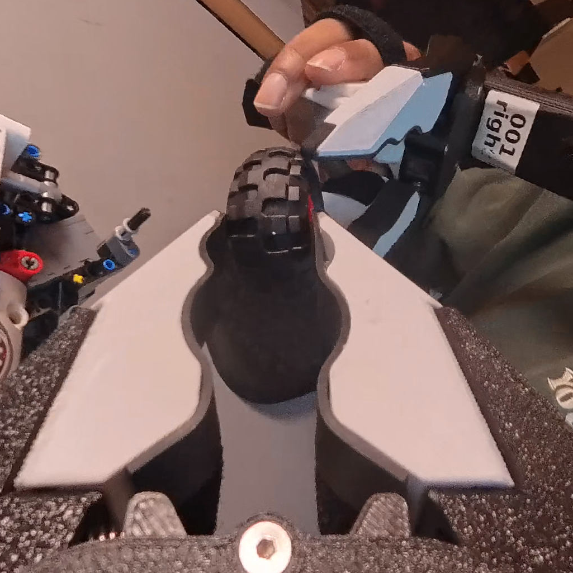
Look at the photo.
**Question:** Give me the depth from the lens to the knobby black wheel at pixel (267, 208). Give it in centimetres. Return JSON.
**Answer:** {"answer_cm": 13.5}

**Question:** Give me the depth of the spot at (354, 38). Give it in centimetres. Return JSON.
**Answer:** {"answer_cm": 18.9}

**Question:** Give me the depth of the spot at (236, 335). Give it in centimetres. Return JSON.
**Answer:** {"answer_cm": 30.0}

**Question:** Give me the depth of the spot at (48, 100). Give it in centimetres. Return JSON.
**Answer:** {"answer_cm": 28.5}

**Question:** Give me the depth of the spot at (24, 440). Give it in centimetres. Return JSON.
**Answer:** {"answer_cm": 6.9}

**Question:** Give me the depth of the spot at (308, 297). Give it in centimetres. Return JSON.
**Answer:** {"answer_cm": 37.4}

